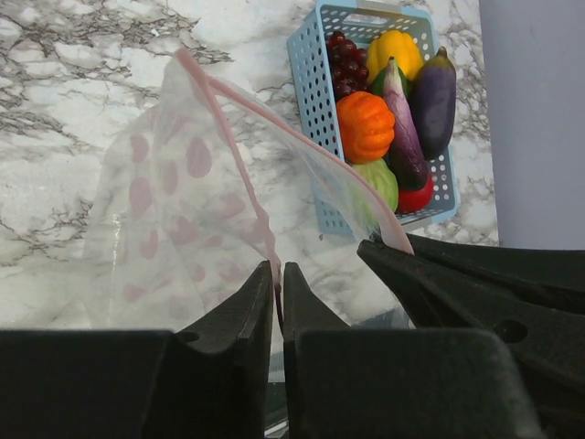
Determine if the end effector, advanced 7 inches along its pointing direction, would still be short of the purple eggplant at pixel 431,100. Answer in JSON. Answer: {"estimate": true}
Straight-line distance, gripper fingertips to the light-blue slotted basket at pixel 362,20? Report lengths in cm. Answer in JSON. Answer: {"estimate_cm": 44.5}
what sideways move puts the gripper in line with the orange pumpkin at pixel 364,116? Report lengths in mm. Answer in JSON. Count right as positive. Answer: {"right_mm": 84}
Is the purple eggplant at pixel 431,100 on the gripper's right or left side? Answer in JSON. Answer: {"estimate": "right"}
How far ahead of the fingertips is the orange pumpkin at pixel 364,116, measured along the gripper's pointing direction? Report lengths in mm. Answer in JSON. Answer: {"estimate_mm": 268}
